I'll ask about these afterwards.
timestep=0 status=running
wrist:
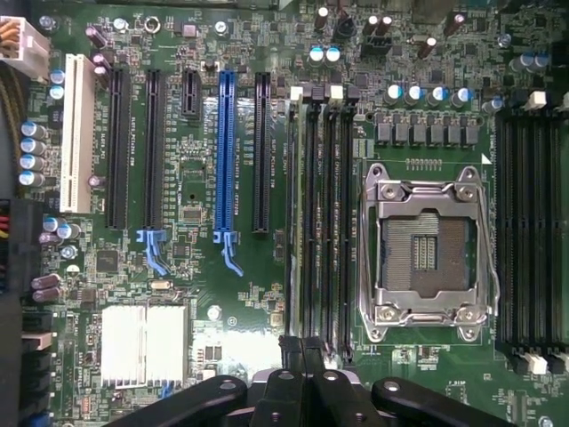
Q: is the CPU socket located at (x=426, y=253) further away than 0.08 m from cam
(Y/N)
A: Y
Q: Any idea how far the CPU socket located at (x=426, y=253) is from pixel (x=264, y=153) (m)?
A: 0.111
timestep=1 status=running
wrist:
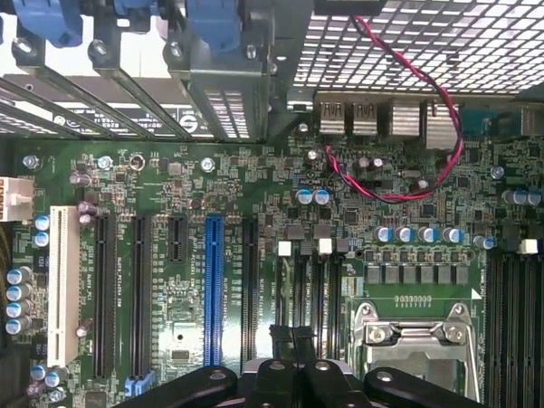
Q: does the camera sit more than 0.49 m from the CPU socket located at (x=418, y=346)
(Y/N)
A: N
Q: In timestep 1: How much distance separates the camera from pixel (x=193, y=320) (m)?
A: 0.205
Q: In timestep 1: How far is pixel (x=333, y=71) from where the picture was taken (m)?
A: 0.150
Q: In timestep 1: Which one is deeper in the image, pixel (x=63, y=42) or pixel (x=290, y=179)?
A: pixel (x=290, y=179)
